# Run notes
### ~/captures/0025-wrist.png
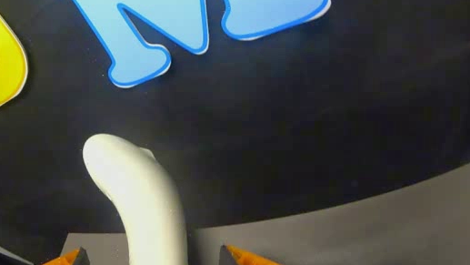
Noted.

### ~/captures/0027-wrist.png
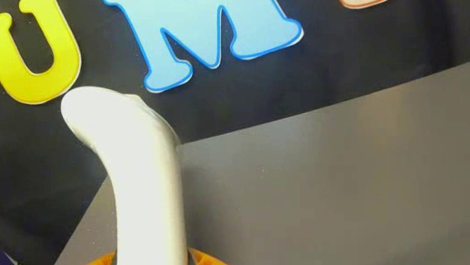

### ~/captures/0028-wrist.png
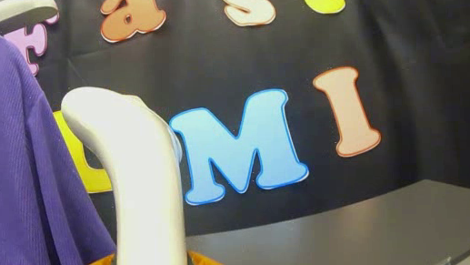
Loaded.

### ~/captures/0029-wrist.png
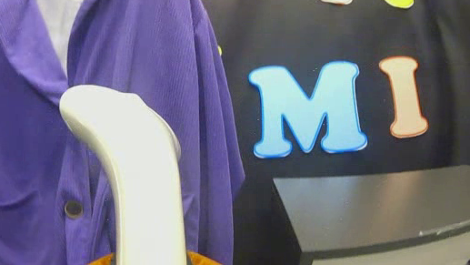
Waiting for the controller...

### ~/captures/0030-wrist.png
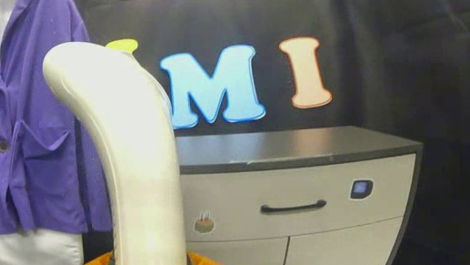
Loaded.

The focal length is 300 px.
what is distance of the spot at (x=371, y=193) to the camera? About 476 millimetres.
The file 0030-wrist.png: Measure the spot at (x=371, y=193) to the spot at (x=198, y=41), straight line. Somewhere around 842 millimetres.
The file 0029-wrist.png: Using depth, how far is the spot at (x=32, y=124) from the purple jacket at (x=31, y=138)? approx 21 millimetres
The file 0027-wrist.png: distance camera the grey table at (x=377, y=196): Somewhere near 205 millimetres.
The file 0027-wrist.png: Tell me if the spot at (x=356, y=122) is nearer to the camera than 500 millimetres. yes
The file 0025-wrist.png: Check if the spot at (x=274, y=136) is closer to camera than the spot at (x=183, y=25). no
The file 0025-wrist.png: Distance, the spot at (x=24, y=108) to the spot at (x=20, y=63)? About 114 millimetres apart.
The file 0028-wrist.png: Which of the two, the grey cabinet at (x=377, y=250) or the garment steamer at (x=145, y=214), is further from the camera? The grey cabinet is the more distant one.
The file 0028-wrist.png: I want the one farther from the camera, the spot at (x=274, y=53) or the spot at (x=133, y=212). The spot at (x=274, y=53) is the more distant one.
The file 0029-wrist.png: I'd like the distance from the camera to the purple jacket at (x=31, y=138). About 299 millimetres from the camera.
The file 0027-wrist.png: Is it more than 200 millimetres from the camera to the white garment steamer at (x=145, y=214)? no
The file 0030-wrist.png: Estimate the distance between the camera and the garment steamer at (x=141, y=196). Its depth is about 115 millimetres.
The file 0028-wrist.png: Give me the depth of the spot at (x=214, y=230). That's 793 millimetres.
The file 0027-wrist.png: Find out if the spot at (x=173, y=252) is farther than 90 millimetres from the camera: yes
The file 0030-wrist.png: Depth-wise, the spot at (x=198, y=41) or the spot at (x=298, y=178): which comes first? The spot at (x=298, y=178), it seems.
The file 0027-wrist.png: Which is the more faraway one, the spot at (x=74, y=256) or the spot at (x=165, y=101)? The spot at (x=165, y=101), I'd say.
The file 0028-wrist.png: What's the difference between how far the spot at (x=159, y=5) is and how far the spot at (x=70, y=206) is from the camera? 608 millimetres more distance.
